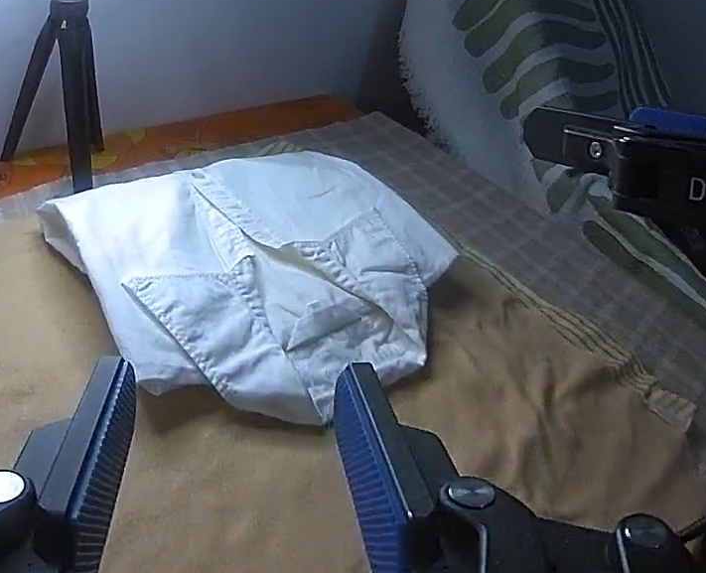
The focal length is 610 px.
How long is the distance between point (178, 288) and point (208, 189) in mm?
121

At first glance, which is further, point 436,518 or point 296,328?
point 296,328

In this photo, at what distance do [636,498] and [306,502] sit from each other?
0.240m

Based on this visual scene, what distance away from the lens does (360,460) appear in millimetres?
100

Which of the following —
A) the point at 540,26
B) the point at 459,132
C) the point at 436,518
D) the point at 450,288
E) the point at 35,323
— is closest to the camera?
the point at 436,518

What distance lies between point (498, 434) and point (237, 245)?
0.756 ft

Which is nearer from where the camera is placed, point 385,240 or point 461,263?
point 385,240

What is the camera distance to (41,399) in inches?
12.80

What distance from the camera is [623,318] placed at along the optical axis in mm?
559

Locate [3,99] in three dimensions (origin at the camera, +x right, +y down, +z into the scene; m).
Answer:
(-0.311, -0.165, 0.464)

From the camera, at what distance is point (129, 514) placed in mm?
292

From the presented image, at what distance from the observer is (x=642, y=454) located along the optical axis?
42.1 centimetres

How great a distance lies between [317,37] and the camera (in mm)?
729

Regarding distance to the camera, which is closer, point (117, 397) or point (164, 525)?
point (117, 397)

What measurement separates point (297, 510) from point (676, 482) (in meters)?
0.298

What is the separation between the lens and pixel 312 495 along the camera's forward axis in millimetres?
335

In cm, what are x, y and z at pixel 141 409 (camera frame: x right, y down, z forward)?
(-12.3, 7.6, 34.4)

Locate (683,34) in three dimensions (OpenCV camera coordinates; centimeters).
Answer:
(69.0, -46.4, 102.1)

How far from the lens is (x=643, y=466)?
1.348 ft

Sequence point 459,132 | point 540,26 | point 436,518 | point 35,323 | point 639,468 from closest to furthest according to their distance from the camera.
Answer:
point 436,518, point 35,323, point 639,468, point 540,26, point 459,132

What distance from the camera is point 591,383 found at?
1.516 ft

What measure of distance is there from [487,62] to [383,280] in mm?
420

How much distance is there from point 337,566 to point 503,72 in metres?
0.620
